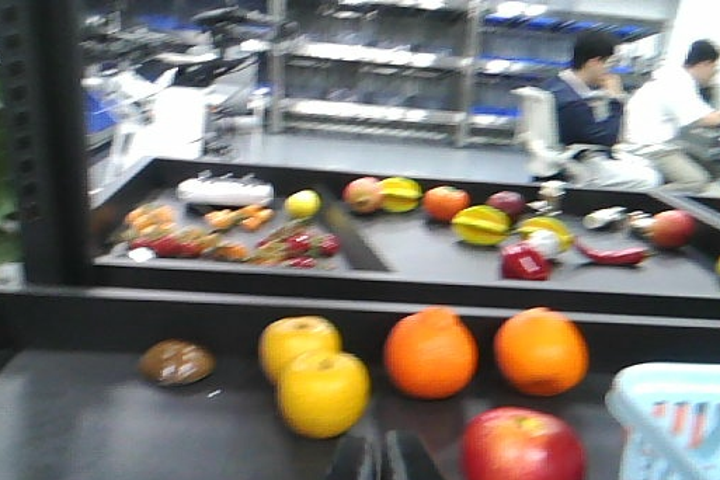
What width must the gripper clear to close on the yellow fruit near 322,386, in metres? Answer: 0.089 metres
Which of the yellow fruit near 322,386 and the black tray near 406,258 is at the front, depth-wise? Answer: The yellow fruit
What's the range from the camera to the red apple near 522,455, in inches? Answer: 21.0 inches
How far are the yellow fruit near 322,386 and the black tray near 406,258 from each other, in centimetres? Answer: 62.4 centimetres
